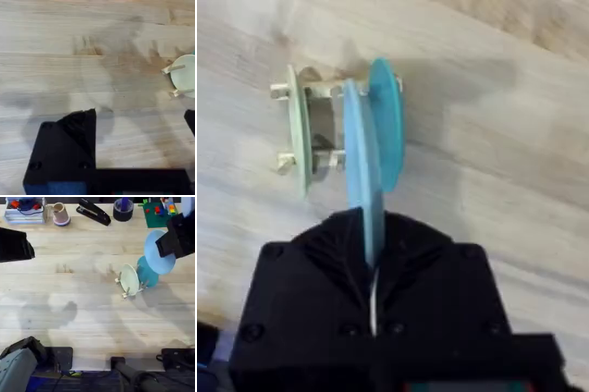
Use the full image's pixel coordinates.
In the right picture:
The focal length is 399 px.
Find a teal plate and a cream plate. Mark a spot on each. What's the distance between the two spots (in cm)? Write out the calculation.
Teal plate: pixel (392, 114), depth ≈ 29.9 cm
Cream plate: pixel (297, 130), depth ≈ 29.9 cm
Difference across the image ≈ 7.2 cm
Depth difference = 29.9 - 29.9 = 0.0 cm
Distance = sqrt(difference across the image^2 + depth difference^2) = sqrt(7.2^2 + 0.0^2) = 7.2 cm
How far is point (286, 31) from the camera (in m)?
0.383
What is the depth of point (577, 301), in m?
0.473
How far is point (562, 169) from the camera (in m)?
0.430
